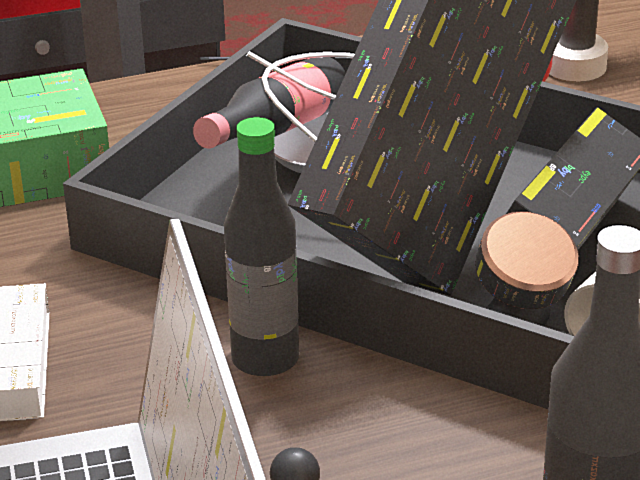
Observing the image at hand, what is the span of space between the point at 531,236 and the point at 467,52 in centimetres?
17.3

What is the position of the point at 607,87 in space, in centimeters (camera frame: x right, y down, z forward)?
(32.3, -17.1, 185.0)

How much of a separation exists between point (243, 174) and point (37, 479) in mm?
293

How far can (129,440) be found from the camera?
1340mm

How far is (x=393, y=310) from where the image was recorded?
1.418 metres

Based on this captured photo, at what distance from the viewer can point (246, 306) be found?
4.556 feet

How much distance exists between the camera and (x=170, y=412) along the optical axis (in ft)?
4.071

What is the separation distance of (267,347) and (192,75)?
56.5 cm

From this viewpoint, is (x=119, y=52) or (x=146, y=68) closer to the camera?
(x=119, y=52)

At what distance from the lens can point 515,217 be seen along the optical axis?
143.3cm

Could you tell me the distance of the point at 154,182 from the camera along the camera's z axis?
167.8cm

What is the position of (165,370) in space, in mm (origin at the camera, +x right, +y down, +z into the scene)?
(-118, 100, 1261)

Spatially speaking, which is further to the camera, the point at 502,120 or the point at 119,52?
the point at 119,52

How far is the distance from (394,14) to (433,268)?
228 mm

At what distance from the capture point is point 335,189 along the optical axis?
54.47 inches

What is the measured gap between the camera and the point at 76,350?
4.795 feet

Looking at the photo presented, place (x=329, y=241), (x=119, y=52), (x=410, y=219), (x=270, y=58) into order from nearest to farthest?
(x=410, y=219) → (x=329, y=241) → (x=270, y=58) → (x=119, y=52)
